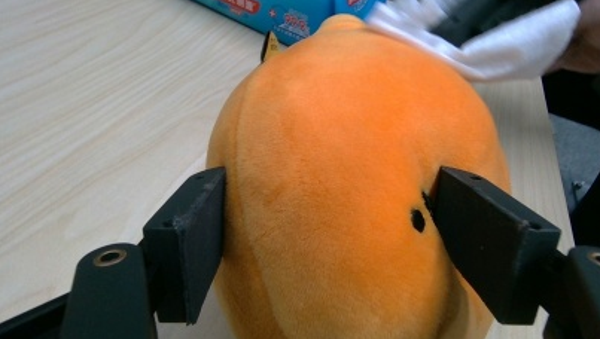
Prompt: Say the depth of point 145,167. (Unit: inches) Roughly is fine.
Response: It's 7 in away.

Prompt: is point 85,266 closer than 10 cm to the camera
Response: yep

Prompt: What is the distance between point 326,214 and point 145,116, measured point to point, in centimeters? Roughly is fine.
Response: Best guess: 18 cm.

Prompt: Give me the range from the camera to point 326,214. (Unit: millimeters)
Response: 73 mm from the camera.

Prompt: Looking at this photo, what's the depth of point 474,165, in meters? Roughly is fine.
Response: About 0.09 m.

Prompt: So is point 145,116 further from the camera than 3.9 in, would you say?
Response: yep

